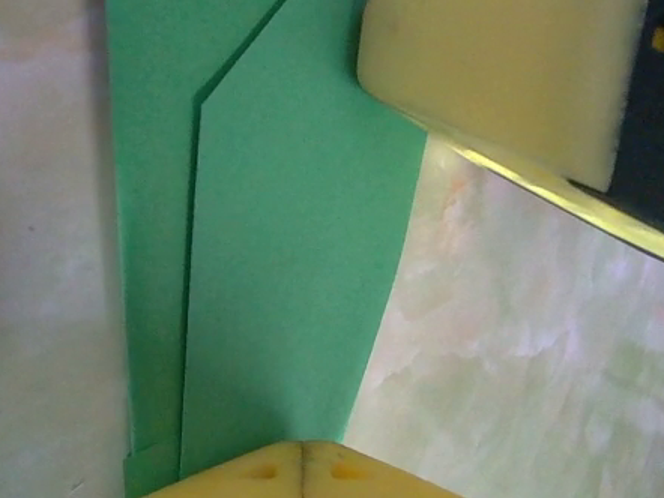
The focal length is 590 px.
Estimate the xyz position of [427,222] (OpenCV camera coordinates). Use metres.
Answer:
(0.018, -0.005, 0.112)

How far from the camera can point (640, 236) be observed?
8.7cm

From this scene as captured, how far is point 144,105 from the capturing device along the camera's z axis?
0.219ft

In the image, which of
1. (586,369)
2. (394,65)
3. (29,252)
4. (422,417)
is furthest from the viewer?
(586,369)

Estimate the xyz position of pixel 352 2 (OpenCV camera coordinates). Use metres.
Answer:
(0.003, -0.036, 0.087)

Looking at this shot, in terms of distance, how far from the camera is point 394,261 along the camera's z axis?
0.10 metres

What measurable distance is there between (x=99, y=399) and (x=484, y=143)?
5.7 cm

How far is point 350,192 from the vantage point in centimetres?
9.3

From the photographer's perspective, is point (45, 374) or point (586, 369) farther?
point (586, 369)

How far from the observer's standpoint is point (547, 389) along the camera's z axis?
165 millimetres

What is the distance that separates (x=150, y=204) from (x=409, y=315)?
59 mm

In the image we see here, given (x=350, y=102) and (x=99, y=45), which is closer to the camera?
(x=99, y=45)

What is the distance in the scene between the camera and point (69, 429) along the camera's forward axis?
67mm

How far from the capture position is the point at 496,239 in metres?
0.13

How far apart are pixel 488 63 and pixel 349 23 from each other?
0.078ft

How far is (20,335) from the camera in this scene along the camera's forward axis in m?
0.06

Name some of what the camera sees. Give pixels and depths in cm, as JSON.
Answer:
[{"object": "paper", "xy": [265, 267], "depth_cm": 8.3}]
